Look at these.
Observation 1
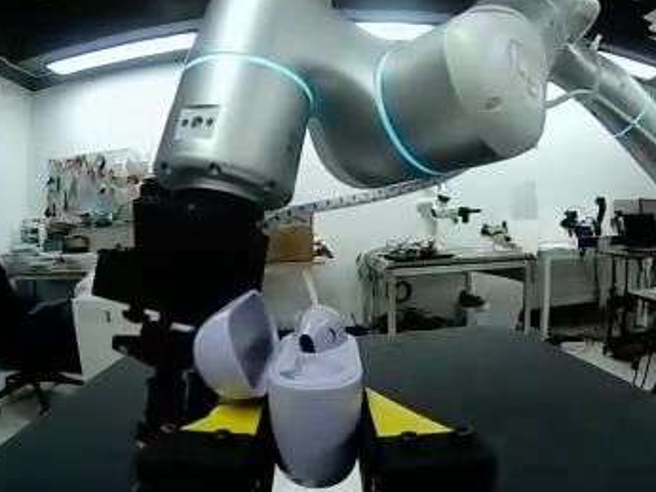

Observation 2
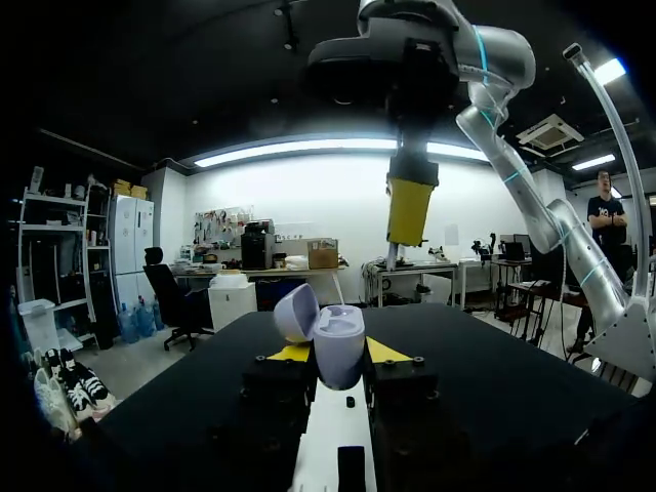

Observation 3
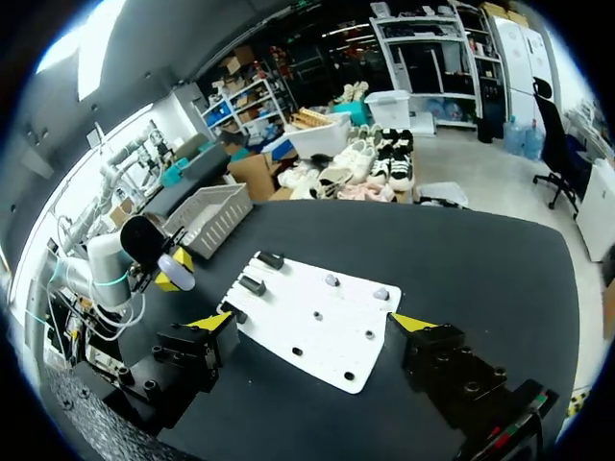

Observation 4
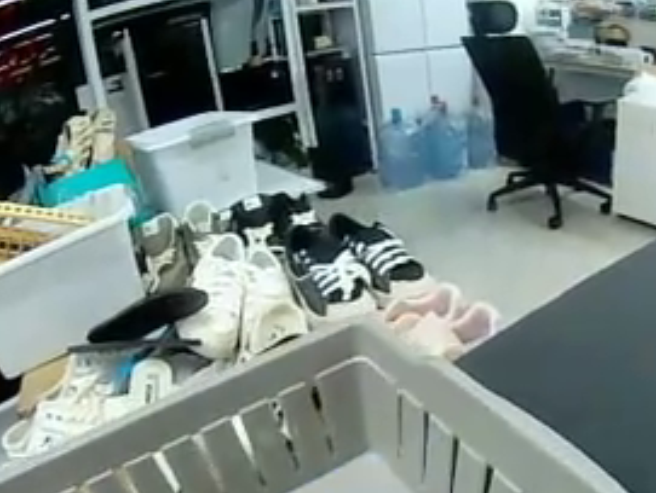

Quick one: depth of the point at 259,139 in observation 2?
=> 2.68 meters.
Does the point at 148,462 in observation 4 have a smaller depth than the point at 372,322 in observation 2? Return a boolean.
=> True
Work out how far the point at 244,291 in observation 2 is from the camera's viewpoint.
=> 2.01 meters.
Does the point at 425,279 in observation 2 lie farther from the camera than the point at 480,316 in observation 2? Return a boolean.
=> True
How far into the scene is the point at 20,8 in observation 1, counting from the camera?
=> 2.42 meters.
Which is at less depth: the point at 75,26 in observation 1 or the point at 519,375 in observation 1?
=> The point at 519,375 in observation 1.
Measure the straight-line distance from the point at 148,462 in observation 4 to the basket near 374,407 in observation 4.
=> 0.11 meters.
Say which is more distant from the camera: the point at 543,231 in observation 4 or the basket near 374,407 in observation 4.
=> The point at 543,231 in observation 4.
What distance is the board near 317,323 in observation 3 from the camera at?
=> 0.28 meters.
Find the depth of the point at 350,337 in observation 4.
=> 0.24 meters.
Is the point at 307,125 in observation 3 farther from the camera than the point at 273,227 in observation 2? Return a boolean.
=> False
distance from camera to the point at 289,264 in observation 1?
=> 2.51 meters.
